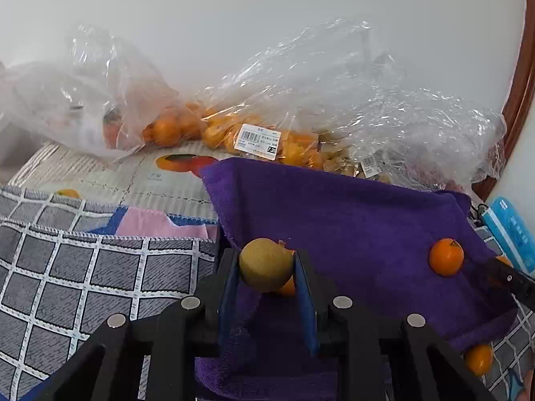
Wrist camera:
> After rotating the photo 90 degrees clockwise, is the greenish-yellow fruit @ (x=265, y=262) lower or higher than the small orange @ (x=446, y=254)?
higher
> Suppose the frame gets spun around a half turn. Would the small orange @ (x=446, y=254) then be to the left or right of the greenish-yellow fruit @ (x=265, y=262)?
left
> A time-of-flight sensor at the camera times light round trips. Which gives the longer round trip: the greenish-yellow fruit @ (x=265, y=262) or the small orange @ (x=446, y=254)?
the small orange
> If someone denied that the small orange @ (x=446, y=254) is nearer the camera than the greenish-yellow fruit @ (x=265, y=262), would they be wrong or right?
right
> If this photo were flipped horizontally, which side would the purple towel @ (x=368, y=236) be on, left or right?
left
